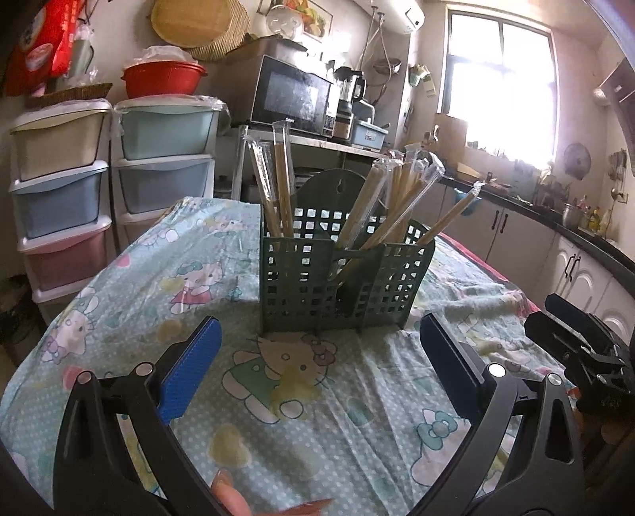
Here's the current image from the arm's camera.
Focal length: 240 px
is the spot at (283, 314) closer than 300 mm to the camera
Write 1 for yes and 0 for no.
1
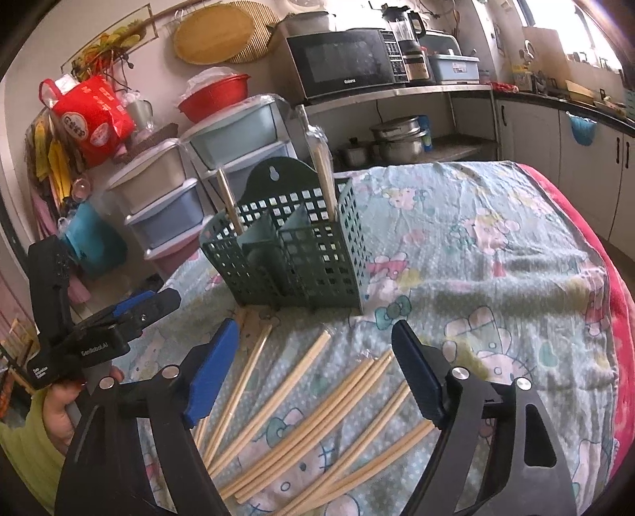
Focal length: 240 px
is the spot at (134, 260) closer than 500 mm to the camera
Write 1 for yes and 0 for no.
0
